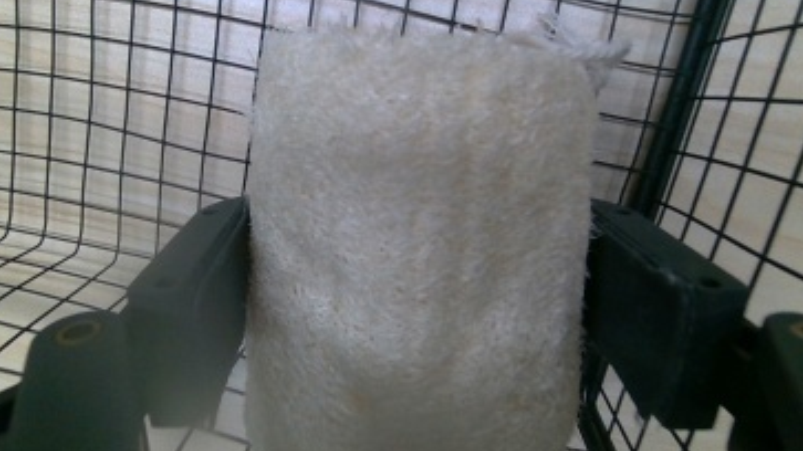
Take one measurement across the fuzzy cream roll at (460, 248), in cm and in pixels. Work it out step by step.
Physical size ≈ 5.5 cm
Opposite edges: (252, 247), (584, 250)
Size in pixels = sqrt((584 - 252)^2 + (250 - 247)^2) = 332 px
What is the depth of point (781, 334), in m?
0.061
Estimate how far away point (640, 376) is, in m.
0.074
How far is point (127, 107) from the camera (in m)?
0.145
